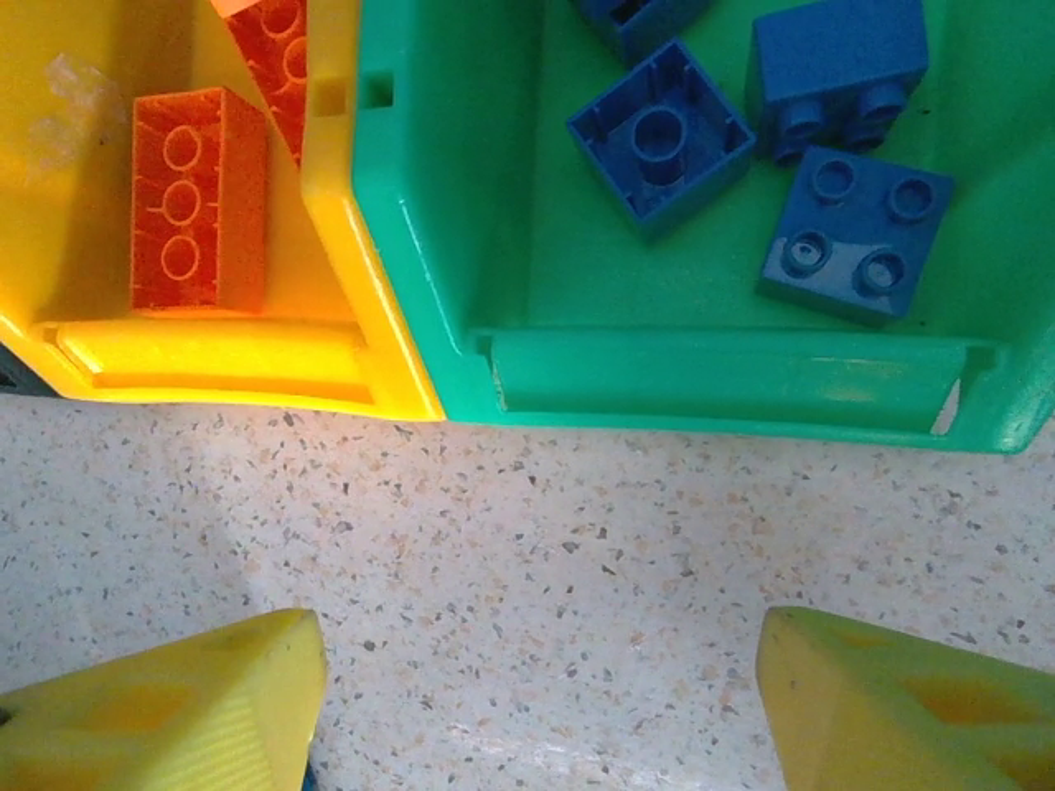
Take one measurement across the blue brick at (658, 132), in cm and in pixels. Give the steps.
Actual size ≈ 3.5 cm
Edges: (619, 82), (710, 199)
Size in pixels = √((710 - 619)² + (199 - 82)²) = 148 px
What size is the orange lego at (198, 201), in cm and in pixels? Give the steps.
Actual size ≈ 6.2 cm
Edges: (197, 306), (201, 90)
Size in pixels = √((201 - 197)² + (306 - 90)²) = 216 px
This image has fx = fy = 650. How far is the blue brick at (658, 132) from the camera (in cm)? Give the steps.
Depth = focal length · actual size / size in pixels = 650 · 3.5 / 148 = 15.4 cm
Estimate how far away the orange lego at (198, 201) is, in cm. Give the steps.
Depth = focal length · actual size / size in pixels = 650 · 6.2 / 216 = 18.7 cm
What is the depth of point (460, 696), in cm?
18.7
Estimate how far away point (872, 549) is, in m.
0.16
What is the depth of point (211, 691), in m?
0.07
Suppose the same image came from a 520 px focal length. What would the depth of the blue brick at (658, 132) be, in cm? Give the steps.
Depth = focal length · actual size / size in pixels = 520 · 3.5 / 148 = 12.3 cm
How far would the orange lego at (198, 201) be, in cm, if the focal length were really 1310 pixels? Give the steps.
Depth = focal length · actual size / size in pixels = 1310 · 6.2 / 216 = 37.6 cm
